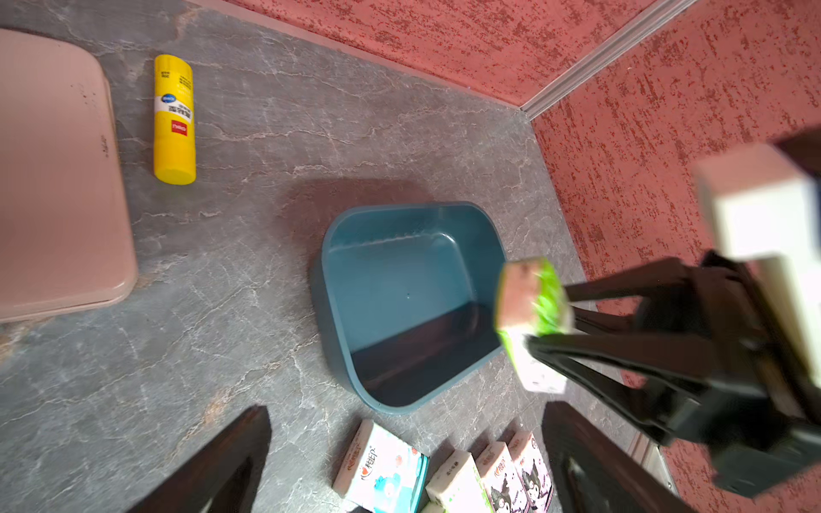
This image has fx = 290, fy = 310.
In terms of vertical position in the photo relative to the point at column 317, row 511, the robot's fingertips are further up.
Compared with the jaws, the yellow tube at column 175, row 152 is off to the left.
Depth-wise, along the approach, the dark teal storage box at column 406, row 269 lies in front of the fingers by 9.3in.
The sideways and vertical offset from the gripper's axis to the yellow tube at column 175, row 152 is 6.8in left and 2.2in up.
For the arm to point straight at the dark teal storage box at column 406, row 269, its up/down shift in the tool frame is 3.3in down.
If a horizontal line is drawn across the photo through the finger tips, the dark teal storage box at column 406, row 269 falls above it.
